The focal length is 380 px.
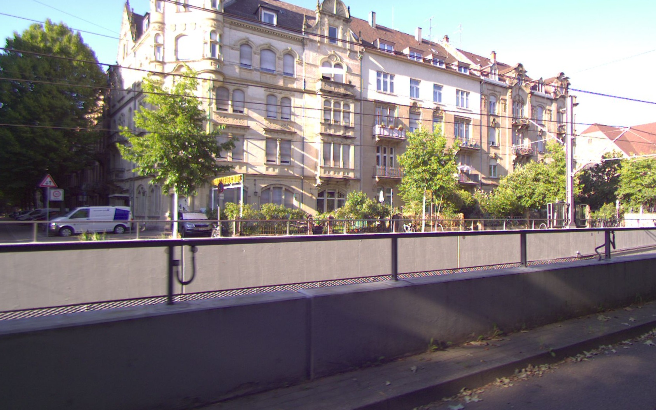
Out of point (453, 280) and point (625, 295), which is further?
point (453, 280)

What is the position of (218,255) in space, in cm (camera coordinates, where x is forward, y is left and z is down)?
(1059, 296, 132)

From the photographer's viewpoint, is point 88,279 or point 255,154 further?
point 255,154

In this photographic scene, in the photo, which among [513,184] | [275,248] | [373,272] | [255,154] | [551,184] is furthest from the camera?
[513,184]

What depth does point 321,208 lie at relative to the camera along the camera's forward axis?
3353cm

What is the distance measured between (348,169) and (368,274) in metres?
21.3

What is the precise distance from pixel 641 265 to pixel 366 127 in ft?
101

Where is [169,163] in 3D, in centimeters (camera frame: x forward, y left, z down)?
(1775, 717, -180)

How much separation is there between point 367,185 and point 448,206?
8.57 metres

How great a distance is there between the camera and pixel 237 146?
30159 millimetres

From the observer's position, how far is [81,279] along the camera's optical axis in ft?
30.2

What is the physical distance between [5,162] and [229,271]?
111 feet

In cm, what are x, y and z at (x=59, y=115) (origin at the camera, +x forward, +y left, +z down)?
(3855, 2600, -833)

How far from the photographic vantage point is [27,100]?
3330cm

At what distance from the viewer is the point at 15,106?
33014mm

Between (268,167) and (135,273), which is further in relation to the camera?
(268,167)

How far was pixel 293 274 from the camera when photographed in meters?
11.6

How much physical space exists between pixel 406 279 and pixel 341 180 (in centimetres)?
2108

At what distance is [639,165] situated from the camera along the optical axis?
40561mm

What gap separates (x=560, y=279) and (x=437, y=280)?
32.4 ft

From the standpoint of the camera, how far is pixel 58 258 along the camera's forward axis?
8.94 meters

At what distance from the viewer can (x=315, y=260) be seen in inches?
470

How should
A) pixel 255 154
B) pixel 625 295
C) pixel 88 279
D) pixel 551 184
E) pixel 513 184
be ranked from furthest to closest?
pixel 513 184, pixel 551 184, pixel 255 154, pixel 88 279, pixel 625 295
